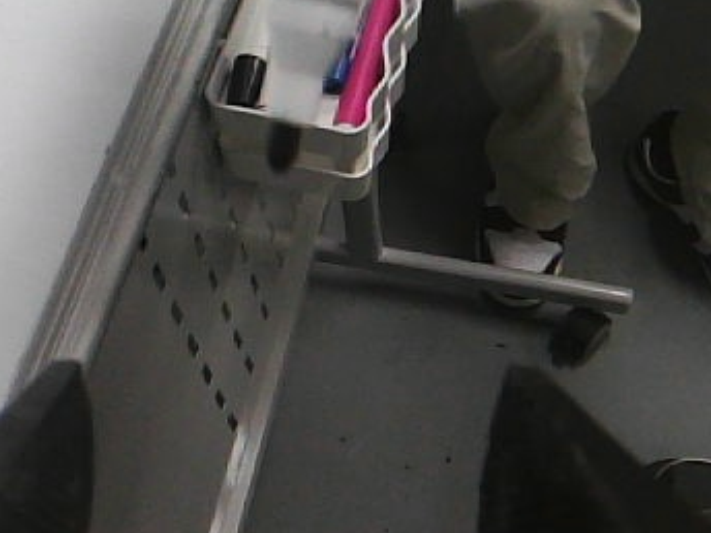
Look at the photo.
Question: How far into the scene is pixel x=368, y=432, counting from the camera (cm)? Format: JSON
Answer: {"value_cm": 117.6}

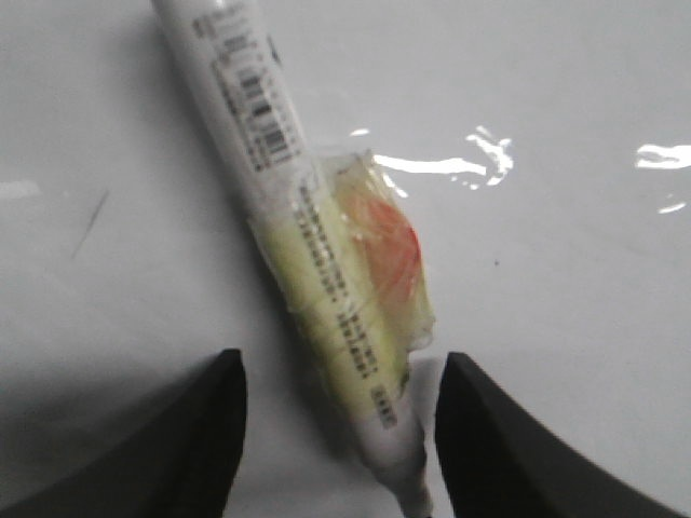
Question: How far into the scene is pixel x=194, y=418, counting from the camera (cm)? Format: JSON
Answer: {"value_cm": 8.4}

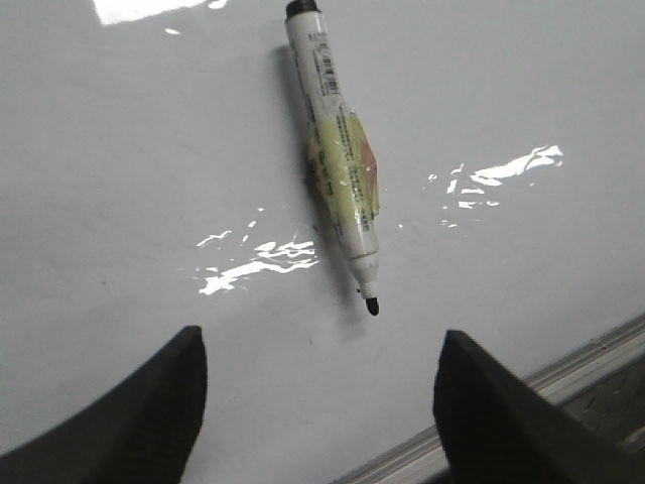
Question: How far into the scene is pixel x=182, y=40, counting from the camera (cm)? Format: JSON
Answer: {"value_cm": 20.7}

